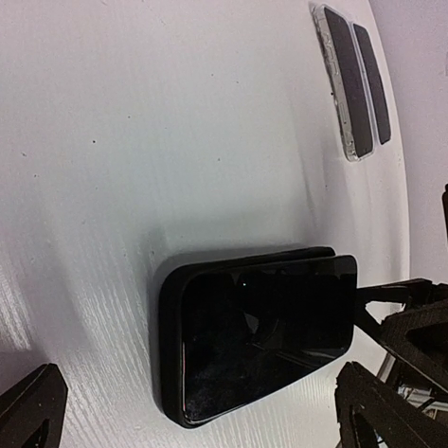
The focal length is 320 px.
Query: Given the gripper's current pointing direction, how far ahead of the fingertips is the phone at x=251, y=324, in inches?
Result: 1.9 in.
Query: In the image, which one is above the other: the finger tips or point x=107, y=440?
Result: The finger tips.
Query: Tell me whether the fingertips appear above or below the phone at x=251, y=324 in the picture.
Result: Below.
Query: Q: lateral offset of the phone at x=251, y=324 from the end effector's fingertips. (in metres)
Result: Right by 0.024 m.
